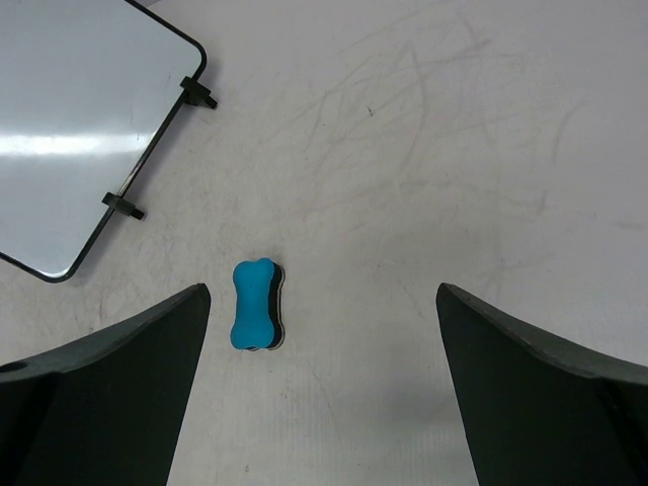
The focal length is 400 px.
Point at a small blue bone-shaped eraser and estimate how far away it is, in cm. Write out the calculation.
Position in the image: (257, 329)
Endpoints: (257, 260), (257, 348)
Size in pixels = 348 − 260 = 88 px
True size ≈ 7.0 cm
Distance = focal length × true size / size in pixels = 400 × 7.0 / 88 = 31.8 cm
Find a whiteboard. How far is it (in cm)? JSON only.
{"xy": [95, 70], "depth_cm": 41.4}
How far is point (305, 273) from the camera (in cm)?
32.6
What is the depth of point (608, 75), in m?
0.281
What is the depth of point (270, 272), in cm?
31.7
